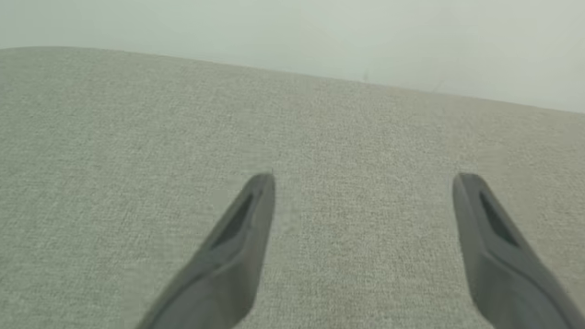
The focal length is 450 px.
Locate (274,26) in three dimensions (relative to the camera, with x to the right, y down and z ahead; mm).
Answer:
(-23, -170, 550)

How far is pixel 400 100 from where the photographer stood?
0.375 m

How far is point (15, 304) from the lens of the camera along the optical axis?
198 mm

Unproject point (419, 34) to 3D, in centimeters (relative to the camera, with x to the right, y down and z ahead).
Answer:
(15.9, -16.4, 54.3)

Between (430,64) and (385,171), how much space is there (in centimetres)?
33.9

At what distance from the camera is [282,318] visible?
19.6 centimetres

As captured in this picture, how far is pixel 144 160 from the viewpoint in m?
0.273

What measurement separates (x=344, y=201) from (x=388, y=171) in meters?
0.044

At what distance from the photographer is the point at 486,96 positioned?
584 mm

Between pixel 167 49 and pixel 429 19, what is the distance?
1.076 ft

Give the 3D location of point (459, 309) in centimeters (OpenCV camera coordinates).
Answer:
(7.6, 6.7, 20.2)

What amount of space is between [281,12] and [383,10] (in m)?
0.124

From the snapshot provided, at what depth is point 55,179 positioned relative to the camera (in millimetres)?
259

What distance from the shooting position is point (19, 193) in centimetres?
24.9

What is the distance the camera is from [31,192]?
25.0 centimetres

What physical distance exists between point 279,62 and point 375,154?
0.316 meters

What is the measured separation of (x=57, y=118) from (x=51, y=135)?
21mm

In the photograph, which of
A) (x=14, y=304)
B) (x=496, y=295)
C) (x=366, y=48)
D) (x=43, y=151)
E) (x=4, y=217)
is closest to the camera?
(x=496, y=295)

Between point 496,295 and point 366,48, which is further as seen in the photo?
point 366,48

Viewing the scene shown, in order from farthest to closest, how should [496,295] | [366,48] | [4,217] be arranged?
[366,48] > [4,217] > [496,295]

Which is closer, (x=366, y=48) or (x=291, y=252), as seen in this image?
(x=291, y=252)

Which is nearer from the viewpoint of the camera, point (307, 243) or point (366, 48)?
point (307, 243)

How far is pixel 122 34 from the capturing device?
568 mm
